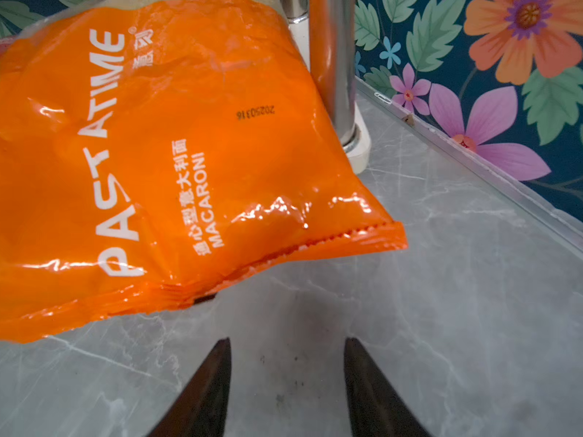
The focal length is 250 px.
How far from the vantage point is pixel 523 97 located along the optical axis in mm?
202

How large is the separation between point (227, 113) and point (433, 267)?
15.3 centimetres

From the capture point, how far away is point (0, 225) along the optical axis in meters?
0.094

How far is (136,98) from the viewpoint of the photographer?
0.113 meters

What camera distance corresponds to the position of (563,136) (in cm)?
19.4

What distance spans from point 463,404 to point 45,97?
253 mm

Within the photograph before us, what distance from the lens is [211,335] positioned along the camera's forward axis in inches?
6.52

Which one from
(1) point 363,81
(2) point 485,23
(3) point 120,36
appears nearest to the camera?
(3) point 120,36

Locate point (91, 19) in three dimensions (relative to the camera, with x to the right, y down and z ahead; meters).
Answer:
(-0.111, -0.104, 0.129)

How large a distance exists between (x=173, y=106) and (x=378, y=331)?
16.1 centimetres

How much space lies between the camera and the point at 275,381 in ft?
0.485

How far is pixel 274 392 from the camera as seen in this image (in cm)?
14.5

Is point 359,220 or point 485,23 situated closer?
point 359,220

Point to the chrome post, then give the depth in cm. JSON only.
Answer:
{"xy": [335, 75], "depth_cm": 10.7}

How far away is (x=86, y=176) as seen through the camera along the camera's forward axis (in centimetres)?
10.4

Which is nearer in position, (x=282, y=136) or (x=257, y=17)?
(x=282, y=136)

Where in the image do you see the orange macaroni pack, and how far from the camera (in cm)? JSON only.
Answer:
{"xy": [153, 170], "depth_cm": 10.2}

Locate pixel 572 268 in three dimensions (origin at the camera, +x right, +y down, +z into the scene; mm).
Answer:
(167, 28, 151)

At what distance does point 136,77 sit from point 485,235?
22.8 cm
